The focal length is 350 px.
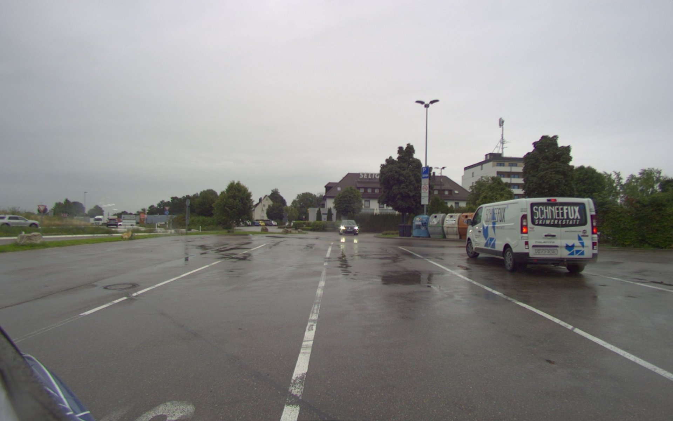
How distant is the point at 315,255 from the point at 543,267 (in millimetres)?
8031

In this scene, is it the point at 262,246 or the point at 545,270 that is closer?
the point at 545,270

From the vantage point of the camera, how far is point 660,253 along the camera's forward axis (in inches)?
670

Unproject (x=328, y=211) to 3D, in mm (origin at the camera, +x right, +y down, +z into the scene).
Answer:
(-423, 389, 67861)

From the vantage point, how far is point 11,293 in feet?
21.7

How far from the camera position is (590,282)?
7.83m

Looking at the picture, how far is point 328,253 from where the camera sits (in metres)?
14.6

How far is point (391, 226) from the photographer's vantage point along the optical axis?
52.9 metres

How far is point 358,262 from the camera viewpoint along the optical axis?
11.6 m

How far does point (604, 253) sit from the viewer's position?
820 cm

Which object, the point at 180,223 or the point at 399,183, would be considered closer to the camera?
the point at 399,183

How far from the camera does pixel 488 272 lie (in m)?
11.7

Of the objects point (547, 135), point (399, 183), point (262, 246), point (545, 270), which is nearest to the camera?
point (545, 270)

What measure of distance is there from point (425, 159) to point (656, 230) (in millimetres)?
13932

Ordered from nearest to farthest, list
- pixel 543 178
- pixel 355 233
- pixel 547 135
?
1. pixel 543 178
2. pixel 547 135
3. pixel 355 233

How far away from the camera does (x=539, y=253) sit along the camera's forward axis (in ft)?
27.5

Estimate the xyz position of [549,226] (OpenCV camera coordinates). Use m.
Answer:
(5.21, 0.39, 8.36)

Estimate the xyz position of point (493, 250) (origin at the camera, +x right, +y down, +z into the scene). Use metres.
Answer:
(5.10, 1.25, 11.01)

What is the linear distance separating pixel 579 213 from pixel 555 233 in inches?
28.4

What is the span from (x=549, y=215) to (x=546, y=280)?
151 centimetres

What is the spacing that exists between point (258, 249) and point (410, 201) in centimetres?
1630

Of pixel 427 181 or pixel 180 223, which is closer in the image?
pixel 427 181

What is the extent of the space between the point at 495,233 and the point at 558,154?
658 inches
